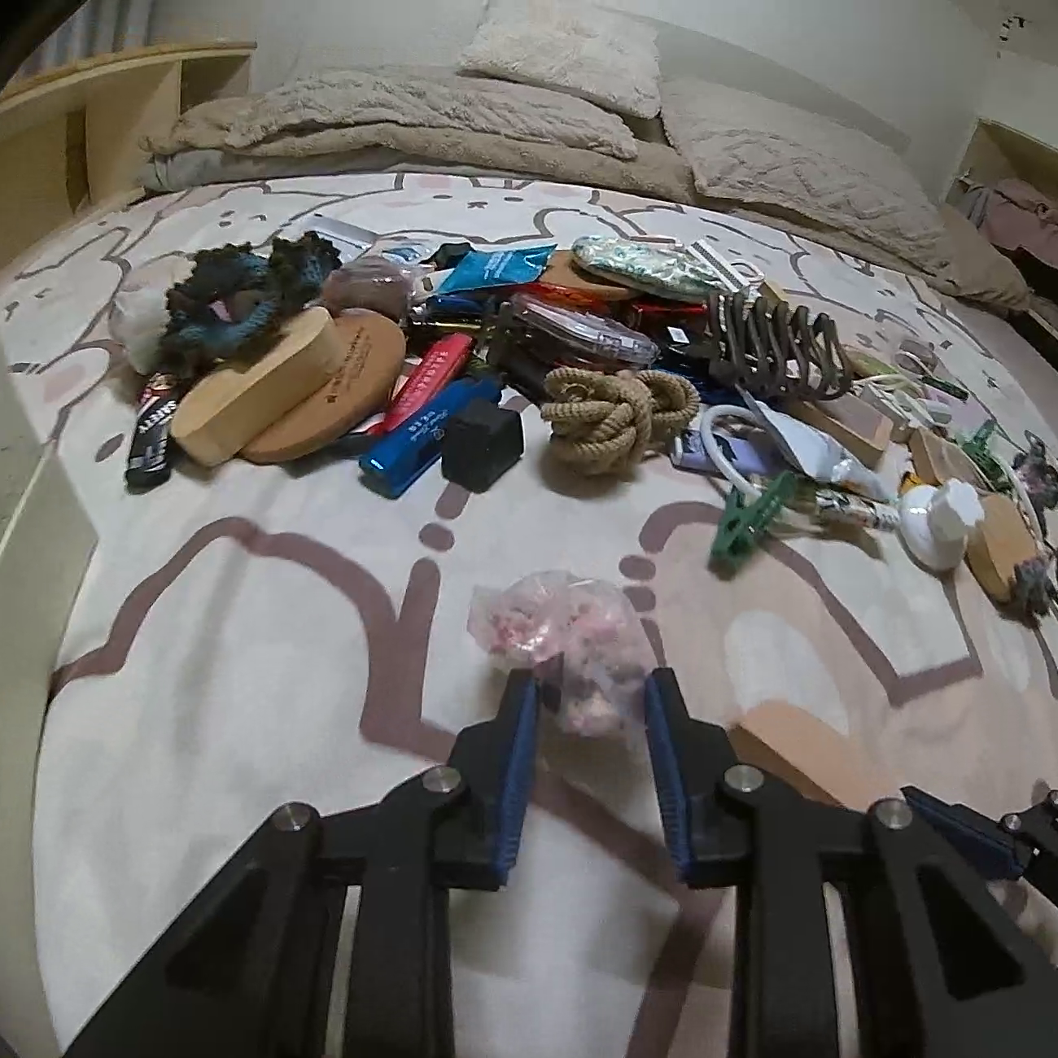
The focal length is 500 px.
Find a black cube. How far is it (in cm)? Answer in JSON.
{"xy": [481, 439], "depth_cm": 18.9}
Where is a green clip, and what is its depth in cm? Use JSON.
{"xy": [744, 523], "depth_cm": 19.0}
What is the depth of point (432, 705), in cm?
13.7
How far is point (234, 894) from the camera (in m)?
0.047
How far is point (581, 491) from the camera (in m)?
0.206
